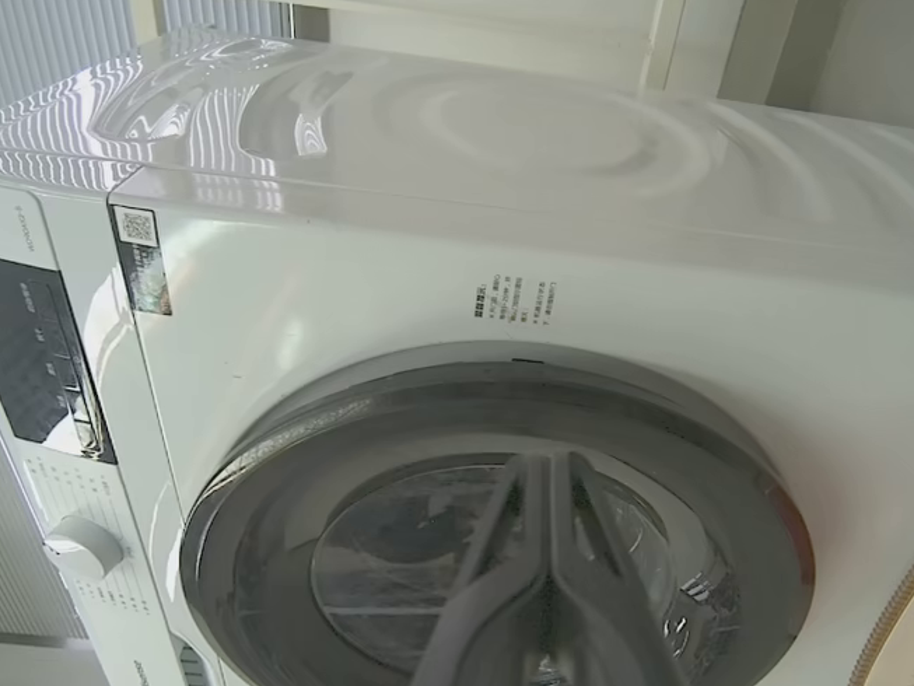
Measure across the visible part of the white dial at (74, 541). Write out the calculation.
True size: about 5.3 cm
Edge pixels: (57, 524), (106, 573)
Size in pixels = sqrt((106 - 57)^2 + (573 - 524)^2) = 69 px
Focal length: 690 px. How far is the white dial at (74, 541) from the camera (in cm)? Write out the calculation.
Distance from the camera = focal length * true size / size in pixels = 690 * 5.3 / 69 = 53.0 cm
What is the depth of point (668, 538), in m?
0.53
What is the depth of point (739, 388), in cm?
44.5
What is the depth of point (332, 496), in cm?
47.6
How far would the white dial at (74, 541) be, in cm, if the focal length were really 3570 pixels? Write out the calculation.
Distance from the camera = focal length * true size / size in pixels = 3570 * 5.3 / 69 = 274.2 cm
